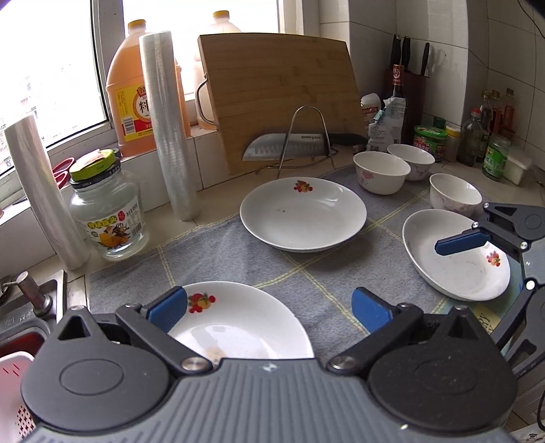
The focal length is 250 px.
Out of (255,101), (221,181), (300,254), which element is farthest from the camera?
(221,181)

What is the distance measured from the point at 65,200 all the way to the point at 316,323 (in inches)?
16.36

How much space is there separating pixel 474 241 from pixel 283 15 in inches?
28.13

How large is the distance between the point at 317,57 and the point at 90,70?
0.49 meters

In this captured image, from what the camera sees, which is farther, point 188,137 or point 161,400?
point 188,137

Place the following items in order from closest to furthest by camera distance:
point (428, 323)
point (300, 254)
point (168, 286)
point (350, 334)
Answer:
point (428, 323) → point (350, 334) → point (168, 286) → point (300, 254)

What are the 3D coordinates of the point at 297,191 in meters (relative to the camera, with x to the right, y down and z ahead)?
(0.046, -0.065, 0.432)

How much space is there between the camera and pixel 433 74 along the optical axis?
54.7 centimetres

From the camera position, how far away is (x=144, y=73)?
0.874ft

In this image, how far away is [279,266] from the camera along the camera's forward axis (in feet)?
1.04

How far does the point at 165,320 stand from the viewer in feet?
0.35

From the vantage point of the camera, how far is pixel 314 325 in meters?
0.24

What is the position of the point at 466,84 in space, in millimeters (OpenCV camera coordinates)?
(564, -418, 474)

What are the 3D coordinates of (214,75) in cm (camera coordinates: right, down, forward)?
(-9.1, -24.9, 35.0)

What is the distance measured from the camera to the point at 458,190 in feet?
1.28

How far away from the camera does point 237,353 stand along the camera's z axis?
0.733ft

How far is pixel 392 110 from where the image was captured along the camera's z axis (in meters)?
0.55

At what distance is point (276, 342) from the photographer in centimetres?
22.3

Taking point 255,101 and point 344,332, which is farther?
point 255,101

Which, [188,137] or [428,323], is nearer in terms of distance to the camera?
[428,323]

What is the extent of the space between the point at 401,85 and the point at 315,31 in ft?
0.91

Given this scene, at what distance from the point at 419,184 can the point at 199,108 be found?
47.1cm

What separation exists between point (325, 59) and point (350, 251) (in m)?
0.41
